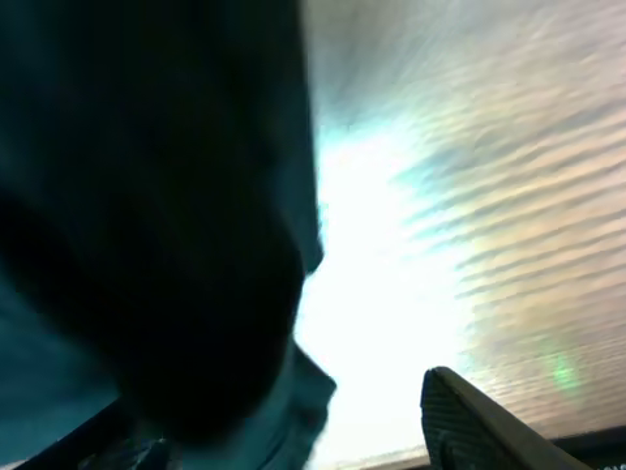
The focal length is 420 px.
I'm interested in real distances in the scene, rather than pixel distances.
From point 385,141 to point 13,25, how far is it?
0.102 metres

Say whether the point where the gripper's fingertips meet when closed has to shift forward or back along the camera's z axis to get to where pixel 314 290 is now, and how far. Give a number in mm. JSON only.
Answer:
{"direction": "forward", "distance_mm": 68}

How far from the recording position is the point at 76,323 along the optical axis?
0.157 m

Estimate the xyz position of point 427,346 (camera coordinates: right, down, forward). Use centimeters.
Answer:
(5.1, 5.0, 18.9)

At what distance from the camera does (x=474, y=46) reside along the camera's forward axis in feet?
0.380

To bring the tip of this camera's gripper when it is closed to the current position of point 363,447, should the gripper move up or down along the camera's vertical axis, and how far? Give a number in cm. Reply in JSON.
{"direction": "down", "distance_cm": 8.4}

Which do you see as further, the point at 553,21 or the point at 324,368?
the point at 324,368

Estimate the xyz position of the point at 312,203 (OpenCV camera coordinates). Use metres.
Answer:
(0.000, -0.011, 0.140)

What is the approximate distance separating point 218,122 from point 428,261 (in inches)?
3.58

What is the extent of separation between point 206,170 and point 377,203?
0.057 meters

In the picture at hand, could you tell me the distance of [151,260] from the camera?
14.5cm

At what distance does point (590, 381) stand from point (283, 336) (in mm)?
163

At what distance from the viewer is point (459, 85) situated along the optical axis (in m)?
0.122

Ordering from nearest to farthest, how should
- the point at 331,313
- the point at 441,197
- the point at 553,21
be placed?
the point at 553,21
the point at 441,197
the point at 331,313

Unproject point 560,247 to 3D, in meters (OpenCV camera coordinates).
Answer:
(0.094, 0.005, 0.162)

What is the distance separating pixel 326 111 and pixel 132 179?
0.204 ft

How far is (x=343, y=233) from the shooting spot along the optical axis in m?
0.149

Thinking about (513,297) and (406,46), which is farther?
(513,297)

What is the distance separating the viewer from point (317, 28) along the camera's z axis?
110 mm

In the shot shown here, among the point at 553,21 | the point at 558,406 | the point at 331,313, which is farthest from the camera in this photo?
the point at 558,406

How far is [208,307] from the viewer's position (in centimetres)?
15.9

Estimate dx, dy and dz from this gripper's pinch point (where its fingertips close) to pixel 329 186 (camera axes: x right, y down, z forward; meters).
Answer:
(0.007, -0.050, 0.042)

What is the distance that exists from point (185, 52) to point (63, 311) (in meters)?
0.105

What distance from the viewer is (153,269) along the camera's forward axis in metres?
0.148

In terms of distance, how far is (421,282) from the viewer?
6.53 inches

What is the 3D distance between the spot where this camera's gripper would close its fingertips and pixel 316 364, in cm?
9.8

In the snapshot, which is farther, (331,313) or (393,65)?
(331,313)
